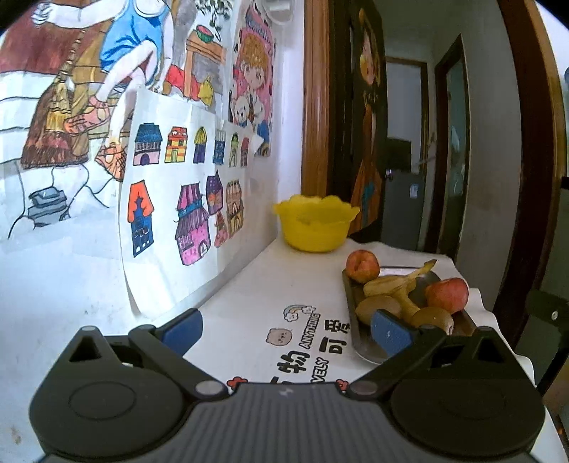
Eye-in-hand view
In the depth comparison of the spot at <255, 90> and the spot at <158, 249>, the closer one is the spot at <158, 249>.
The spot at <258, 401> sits 5 centimetres from the camera.
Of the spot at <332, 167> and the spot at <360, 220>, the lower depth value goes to the spot at <332, 167>.
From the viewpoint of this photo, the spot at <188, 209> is 34 centimetres away.
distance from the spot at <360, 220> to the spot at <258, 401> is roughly 127 centimetres
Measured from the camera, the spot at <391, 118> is 220 centimetres away.
